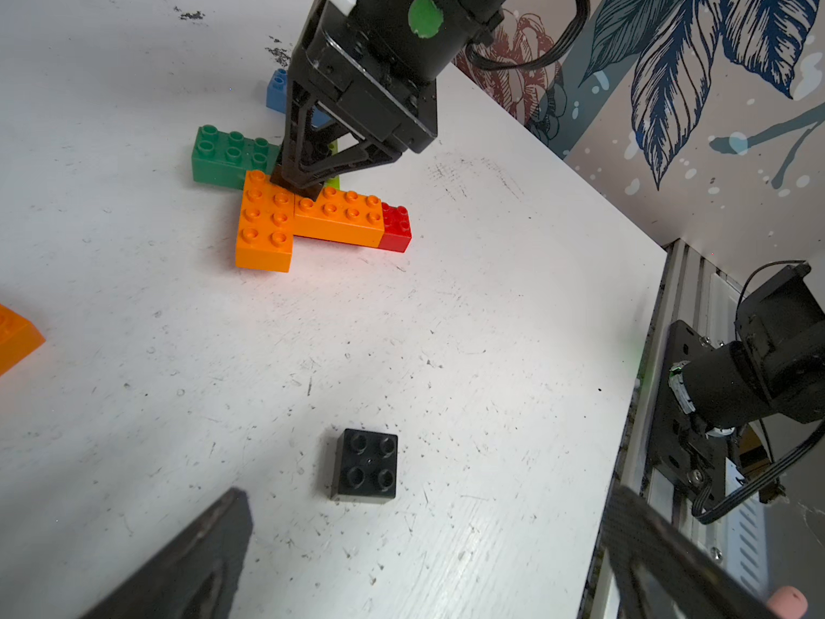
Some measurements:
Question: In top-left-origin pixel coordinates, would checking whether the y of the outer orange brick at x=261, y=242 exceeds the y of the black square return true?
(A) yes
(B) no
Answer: B

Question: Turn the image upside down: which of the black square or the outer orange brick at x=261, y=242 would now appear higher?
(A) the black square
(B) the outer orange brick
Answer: A

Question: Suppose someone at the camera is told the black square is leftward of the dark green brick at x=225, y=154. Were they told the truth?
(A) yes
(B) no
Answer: B

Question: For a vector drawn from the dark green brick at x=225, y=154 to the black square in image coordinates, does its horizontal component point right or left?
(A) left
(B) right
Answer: B

